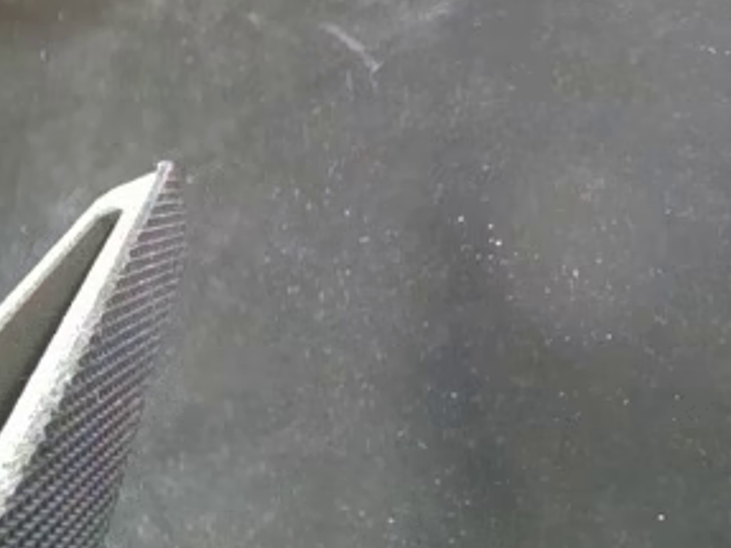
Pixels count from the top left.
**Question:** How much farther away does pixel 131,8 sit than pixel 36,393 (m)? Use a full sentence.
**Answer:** Along the depth axis, pixel 131,8 lies beyond pixel 36,393 by 0.154 metres.

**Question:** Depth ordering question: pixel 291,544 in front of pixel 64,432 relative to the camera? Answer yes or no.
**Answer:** No.

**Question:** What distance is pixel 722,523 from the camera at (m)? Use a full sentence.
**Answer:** The camera is separated from pixel 722,523 by 0.190 metres.

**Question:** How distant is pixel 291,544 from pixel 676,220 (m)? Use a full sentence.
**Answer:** Measured point to point, pixel 676,220 and pixel 291,544 are 0.127 metres apart.

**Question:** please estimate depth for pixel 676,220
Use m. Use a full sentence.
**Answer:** Looking through the camera, pixel 676,220 is about 0.216 metres away.

